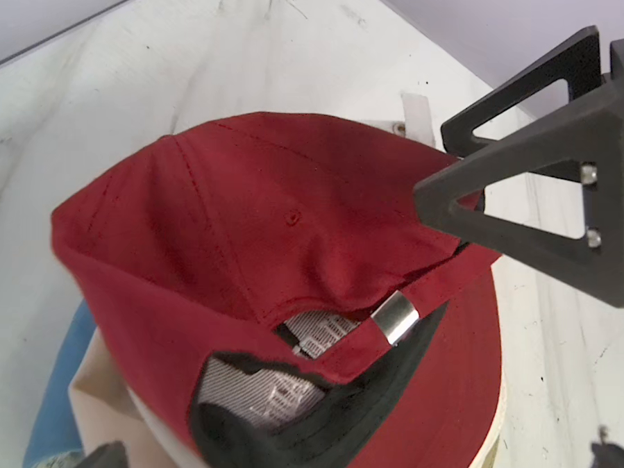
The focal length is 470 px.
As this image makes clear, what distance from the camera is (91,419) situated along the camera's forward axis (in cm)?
17.6

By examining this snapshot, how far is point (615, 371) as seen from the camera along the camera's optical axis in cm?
38.8

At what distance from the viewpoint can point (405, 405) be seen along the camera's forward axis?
0.771 ft

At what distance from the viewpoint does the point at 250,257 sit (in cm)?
22.6

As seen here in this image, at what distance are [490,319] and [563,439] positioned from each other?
0.16 m

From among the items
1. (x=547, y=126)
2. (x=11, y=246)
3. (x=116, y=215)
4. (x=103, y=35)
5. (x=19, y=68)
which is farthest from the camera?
(x=103, y=35)

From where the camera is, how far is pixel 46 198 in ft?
1.08

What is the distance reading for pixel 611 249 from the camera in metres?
0.14

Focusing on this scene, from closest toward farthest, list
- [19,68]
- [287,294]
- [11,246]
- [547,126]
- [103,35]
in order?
[547,126] < [287,294] < [11,246] < [19,68] < [103,35]

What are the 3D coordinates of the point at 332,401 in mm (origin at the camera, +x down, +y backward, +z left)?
(71, -219, -11)

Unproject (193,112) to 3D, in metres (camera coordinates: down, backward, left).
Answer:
(-0.094, -0.392, 0.094)

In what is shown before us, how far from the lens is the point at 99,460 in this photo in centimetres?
9.0

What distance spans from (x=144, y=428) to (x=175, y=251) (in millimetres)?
68

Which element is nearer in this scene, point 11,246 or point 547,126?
point 547,126

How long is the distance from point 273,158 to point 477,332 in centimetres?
14.4

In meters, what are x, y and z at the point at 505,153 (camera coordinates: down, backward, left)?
(-0.025, -0.147, -0.064)

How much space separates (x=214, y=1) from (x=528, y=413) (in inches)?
17.44

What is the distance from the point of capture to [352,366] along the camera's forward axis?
21.9cm

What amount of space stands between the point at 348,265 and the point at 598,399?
0.916 ft

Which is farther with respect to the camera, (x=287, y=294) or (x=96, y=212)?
(x=287, y=294)

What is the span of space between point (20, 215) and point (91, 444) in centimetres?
19.9

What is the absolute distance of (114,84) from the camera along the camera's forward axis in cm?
38.4

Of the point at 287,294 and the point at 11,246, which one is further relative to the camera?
the point at 11,246
